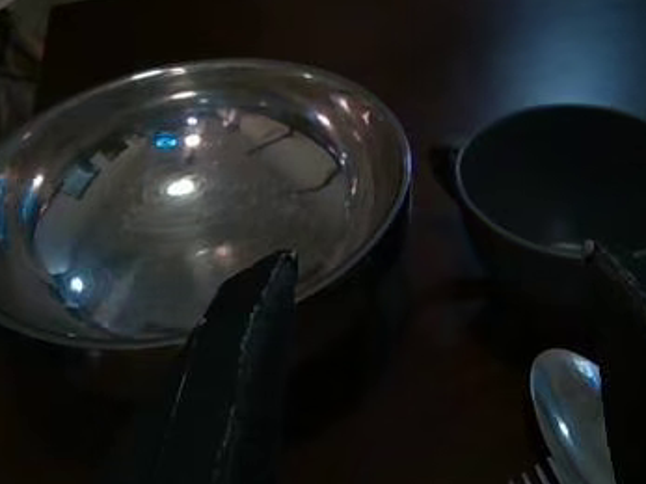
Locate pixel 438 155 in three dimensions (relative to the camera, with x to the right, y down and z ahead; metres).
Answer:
(0.053, -0.040, 0.346)

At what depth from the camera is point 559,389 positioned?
27.8cm

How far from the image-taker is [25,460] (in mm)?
310

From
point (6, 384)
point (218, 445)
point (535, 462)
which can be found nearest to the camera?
point (218, 445)

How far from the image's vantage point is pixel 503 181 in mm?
326

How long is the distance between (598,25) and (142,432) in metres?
0.498

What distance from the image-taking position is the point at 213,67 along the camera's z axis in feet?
1.185

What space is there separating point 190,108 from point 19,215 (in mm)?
89

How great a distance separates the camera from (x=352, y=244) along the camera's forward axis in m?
0.299

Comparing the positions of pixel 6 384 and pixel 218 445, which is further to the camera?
pixel 6 384

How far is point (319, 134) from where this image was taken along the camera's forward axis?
0.338 meters

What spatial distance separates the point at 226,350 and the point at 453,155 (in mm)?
266

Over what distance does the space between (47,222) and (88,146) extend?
0.146 feet

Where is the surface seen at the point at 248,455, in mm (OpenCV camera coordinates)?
(-7, 21, 78)

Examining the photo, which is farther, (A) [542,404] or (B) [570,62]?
(B) [570,62]

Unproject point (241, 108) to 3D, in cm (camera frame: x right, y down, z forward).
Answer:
(-3.7, -6.2, 35.4)

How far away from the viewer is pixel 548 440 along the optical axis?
0.271 meters

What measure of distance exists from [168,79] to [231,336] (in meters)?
0.294

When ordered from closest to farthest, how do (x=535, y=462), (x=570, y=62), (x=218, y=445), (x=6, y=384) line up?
(x=218, y=445) → (x=535, y=462) → (x=6, y=384) → (x=570, y=62)

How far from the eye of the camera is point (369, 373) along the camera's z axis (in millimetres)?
314

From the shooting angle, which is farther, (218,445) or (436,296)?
(436,296)

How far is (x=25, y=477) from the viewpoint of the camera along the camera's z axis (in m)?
0.305

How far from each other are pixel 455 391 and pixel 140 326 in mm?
123
